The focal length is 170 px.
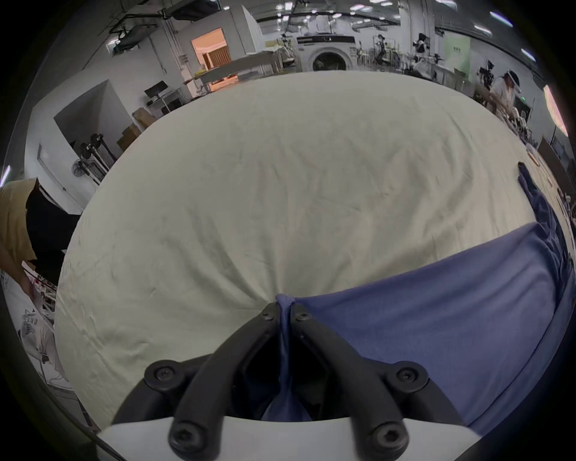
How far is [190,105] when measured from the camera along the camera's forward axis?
0.52 metres
